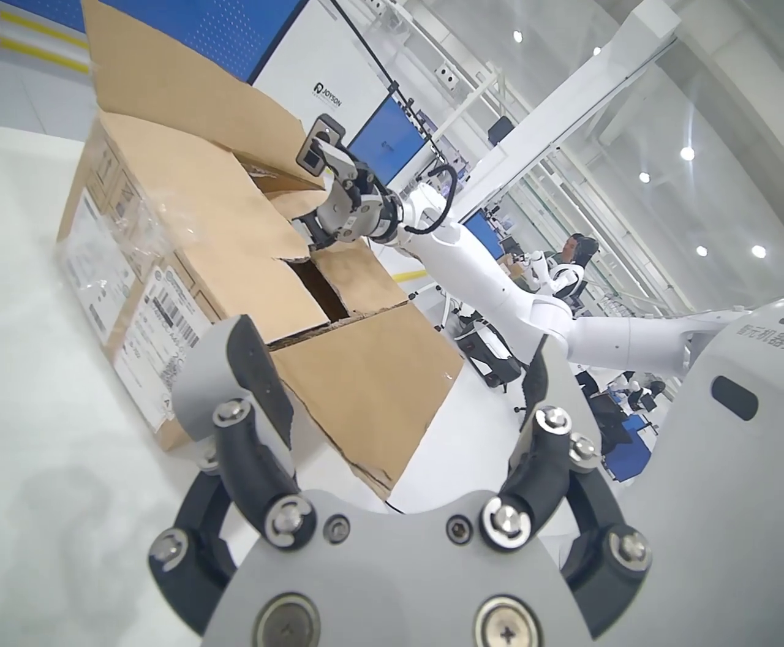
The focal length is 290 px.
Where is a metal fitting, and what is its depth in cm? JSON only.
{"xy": [507, 526], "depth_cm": 5.5}
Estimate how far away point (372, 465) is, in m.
0.176
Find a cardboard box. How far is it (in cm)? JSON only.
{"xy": [169, 236], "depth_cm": 19.4}
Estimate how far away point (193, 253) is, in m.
0.197
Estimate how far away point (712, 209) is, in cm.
517.9
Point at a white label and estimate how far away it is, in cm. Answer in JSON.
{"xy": [167, 324], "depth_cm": 21.0}
